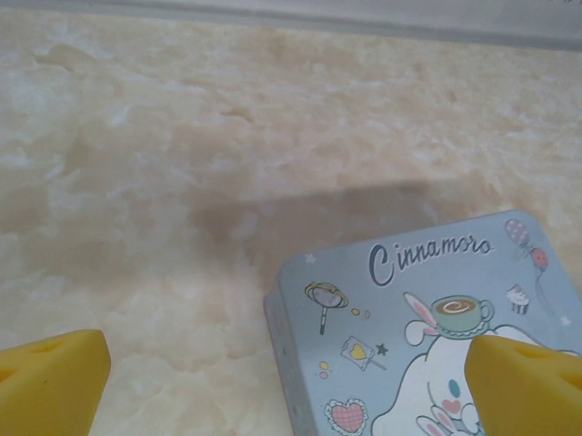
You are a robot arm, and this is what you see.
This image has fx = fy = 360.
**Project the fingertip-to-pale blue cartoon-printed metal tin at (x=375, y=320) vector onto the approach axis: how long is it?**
approx. 2.8 in

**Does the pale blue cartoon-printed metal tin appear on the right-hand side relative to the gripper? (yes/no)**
yes

